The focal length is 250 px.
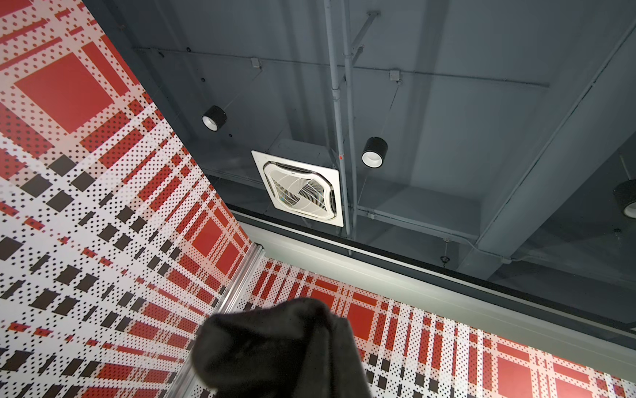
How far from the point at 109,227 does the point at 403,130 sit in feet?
8.483

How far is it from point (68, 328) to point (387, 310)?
629mm

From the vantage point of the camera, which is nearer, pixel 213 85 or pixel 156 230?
pixel 156 230

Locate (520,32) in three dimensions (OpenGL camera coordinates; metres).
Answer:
(1.437, 1.105, -1.636)

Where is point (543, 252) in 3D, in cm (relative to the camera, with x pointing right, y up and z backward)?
(240.6, -53.1, -250.6)

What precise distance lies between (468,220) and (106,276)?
3115 mm

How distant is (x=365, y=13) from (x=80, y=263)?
2.283 m

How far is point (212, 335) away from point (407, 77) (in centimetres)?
247.9

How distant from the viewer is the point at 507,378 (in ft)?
1.785

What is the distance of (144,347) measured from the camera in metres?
0.522

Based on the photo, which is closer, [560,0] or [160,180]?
[160,180]

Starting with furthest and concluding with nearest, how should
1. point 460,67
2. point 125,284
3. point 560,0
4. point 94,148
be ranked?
point 460,67, point 560,0, point 125,284, point 94,148

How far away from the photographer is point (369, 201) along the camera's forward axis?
10.154 feet

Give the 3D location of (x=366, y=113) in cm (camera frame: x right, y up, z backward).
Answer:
(52.9, 85.9, -258.8)

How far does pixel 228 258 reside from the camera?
704 millimetres

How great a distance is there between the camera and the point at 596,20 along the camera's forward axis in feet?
4.605

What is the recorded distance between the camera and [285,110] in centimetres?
305.3

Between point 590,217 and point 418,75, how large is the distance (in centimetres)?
226.3

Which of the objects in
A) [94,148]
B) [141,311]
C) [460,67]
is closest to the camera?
[94,148]

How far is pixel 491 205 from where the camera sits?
96.55 inches

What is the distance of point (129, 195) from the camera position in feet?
1.391

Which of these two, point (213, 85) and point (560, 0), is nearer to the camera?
point (560, 0)

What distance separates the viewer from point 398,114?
245.7 centimetres
